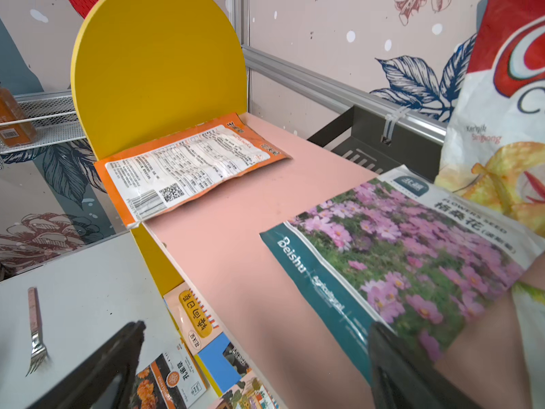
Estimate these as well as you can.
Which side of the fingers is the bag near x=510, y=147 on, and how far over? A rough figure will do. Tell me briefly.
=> 8 inches right, roughly.
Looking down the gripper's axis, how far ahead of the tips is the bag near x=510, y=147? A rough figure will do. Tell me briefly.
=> Close to 5 inches.
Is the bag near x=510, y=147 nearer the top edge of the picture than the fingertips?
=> Yes.
